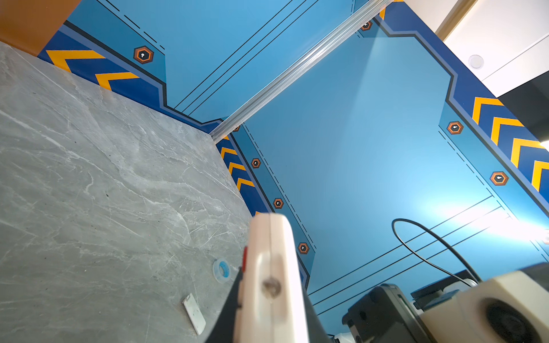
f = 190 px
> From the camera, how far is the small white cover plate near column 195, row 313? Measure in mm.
342 mm
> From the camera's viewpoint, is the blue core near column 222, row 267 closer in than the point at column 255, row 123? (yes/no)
Yes
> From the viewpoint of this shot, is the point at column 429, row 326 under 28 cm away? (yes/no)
Yes
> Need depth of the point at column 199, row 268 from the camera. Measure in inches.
16.1 in
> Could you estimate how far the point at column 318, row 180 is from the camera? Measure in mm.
792 mm
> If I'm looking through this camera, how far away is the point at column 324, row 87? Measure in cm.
81.7 cm
